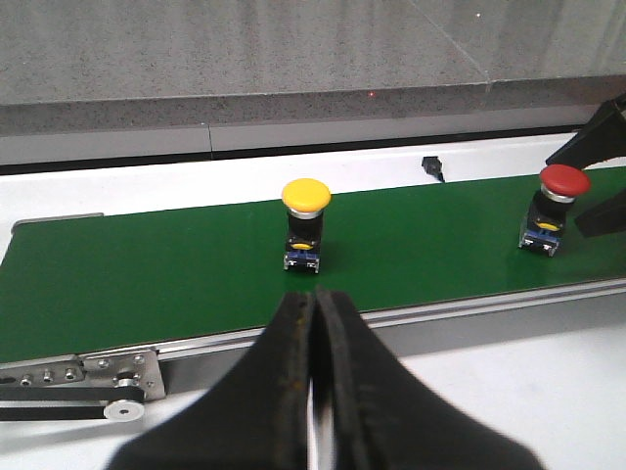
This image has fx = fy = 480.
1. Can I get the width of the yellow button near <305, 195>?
about 3.6 cm
